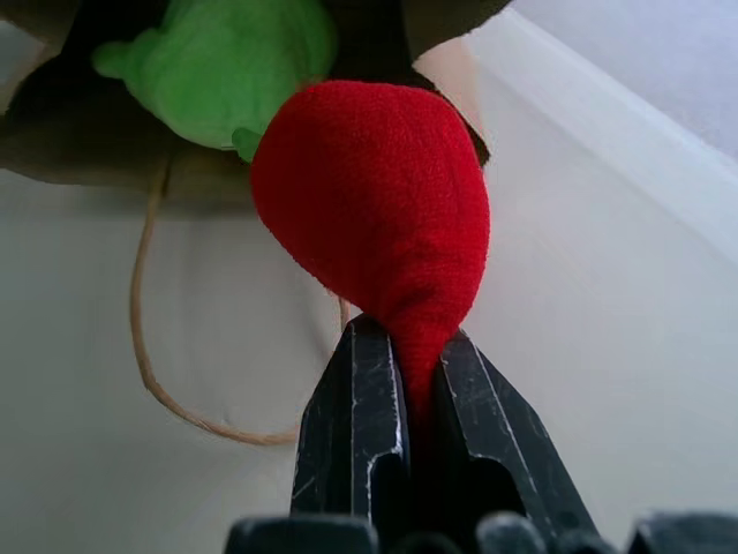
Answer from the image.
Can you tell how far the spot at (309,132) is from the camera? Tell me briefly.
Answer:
The spot at (309,132) sits about 8.7 cm away.
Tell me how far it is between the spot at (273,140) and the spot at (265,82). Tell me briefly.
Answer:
Roughly 9.8 cm in a straight line.
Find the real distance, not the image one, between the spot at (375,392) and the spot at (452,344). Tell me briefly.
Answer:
approx 1.7 cm
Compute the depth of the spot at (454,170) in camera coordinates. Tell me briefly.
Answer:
Roughly 8.5 cm from the viewpoint.
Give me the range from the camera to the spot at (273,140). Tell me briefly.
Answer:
I'd estimate 9.4 cm.
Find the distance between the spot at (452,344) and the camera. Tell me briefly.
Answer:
Roughly 7.4 cm from the viewpoint.
